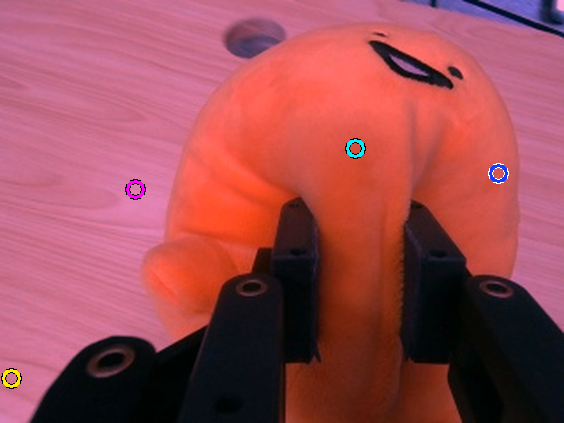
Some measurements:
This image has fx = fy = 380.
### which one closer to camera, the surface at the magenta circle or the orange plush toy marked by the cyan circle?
The orange plush toy marked by the cyan circle

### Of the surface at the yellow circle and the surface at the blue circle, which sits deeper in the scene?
The surface at the yellow circle

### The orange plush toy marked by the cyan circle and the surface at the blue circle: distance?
52 mm

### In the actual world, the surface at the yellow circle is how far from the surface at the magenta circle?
116 mm

